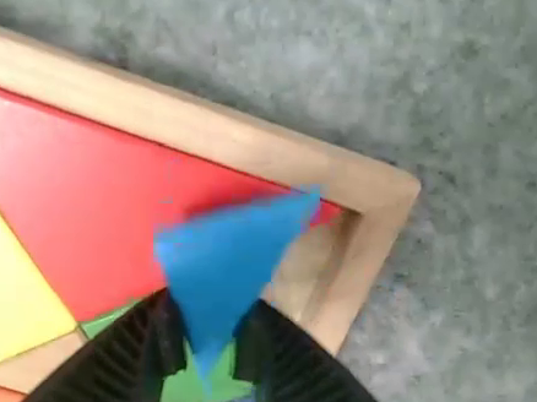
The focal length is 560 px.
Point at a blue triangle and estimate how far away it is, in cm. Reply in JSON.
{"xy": [228, 260], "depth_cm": 11.3}
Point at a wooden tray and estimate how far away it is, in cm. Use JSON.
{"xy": [379, 193], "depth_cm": 11.9}
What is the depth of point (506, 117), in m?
0.123
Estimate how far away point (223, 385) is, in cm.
14.0
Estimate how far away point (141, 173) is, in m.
0.119
